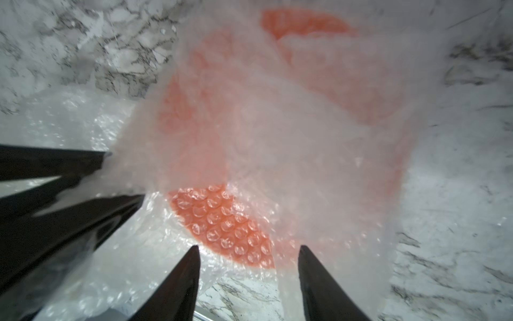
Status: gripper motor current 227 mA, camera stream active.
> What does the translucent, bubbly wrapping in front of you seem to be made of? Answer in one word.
Plastic
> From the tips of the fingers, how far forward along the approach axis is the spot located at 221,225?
5.4 centimeters.
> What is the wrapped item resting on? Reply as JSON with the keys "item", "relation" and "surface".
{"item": "wrapped item", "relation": "on", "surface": "marbled white and grey surface"}
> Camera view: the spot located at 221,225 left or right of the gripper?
Left.
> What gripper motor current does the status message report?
It reports 227 mA.
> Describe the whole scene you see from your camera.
A reddish-orange object is covered by cloudy, translucent bubble wrap on a white and grey marbled surface. Dark gripper parts come in from the left side and the bottom edge, and the ones on the left are at the wrapping. The object's shape is partly hidden, but its colour shows clearly through the bubbles near the middle.
